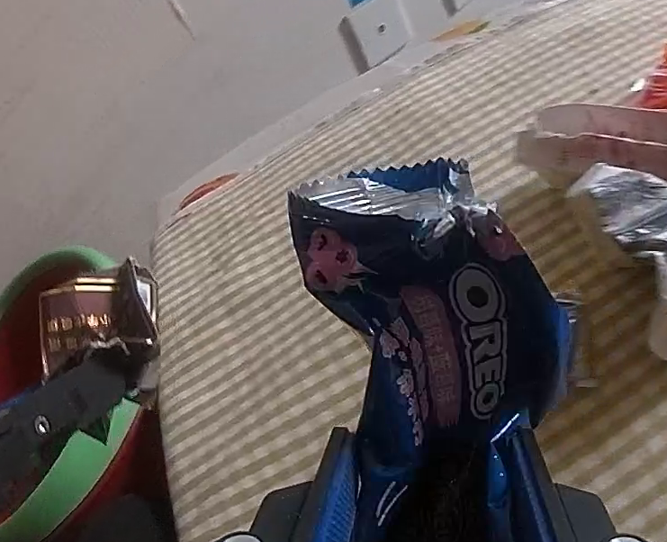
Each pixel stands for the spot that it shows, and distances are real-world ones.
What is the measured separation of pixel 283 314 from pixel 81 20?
1.334 feet

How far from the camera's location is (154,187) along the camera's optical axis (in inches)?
24.19

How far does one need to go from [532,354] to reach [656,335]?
107 mm

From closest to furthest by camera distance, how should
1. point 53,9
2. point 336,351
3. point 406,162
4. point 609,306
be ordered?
point 609,306
point 336,351
point 406,162
point 53,9

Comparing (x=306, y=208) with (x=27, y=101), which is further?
(x=27, y=101)

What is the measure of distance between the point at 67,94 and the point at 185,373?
1.209 feet

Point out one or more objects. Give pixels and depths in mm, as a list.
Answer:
- blue Oreo wrapper [438, 371]: 107 mm

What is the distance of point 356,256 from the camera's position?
0.105 metres

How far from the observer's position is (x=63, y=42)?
48.0 cm

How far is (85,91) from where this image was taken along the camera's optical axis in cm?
51.8

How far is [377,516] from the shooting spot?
0.106 meters

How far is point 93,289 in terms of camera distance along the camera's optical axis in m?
0.206

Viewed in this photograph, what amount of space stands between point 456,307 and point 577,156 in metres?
0.167

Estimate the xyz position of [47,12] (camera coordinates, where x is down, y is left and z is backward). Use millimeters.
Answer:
(-256, 294, -455)

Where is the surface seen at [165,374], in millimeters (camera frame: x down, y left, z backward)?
(59, 101, -313)

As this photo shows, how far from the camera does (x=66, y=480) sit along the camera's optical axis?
0.267 m

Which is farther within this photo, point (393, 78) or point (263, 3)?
point (263, 3)

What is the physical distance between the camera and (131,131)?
0.569 m
